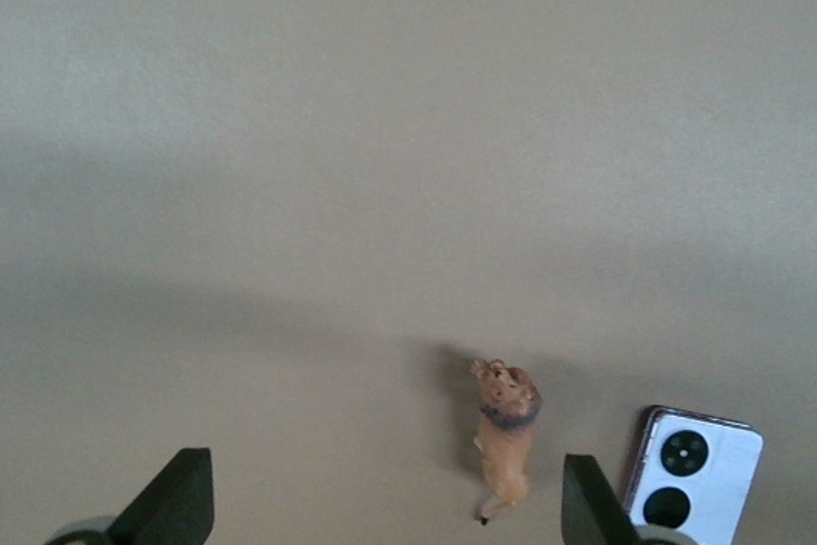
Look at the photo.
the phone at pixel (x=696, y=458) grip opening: 0.077 m
